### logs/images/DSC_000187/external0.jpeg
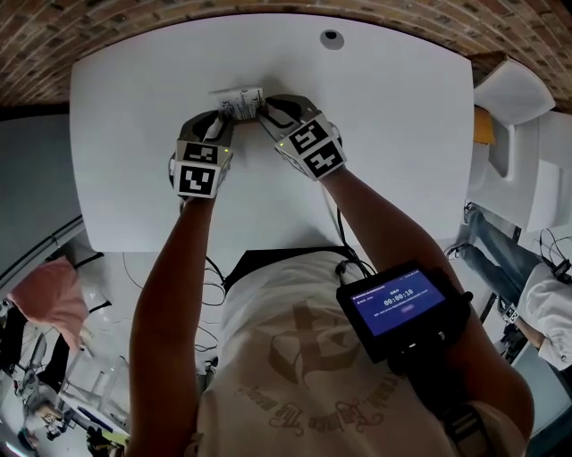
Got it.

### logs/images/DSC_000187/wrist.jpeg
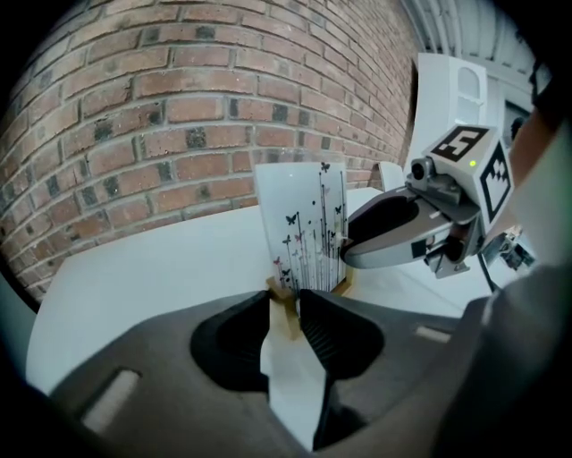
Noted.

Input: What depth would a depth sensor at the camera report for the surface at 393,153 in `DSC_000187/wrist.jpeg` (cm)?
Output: 73.6
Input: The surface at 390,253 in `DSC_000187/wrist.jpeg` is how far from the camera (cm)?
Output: 9.4
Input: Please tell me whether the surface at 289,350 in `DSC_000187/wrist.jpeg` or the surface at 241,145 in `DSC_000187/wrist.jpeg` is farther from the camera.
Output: surface at 241,145 in `DSC_000187/wrist.jpeg`
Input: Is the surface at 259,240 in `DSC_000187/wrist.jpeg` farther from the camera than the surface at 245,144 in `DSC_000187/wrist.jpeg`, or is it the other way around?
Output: surface at 245,144 in `DSC_000187/wrist.jpeg`
